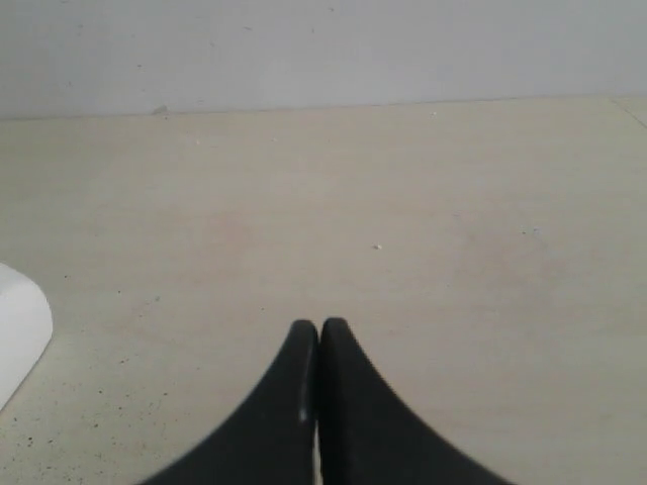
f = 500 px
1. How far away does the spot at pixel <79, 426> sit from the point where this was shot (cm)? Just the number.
29.2
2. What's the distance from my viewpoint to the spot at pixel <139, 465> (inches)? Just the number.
10.7
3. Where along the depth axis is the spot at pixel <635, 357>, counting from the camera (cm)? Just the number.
32.5
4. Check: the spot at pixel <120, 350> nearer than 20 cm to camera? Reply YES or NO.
NO
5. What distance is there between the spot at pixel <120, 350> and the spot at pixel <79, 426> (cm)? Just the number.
5.8
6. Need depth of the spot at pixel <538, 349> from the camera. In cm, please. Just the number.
33.2
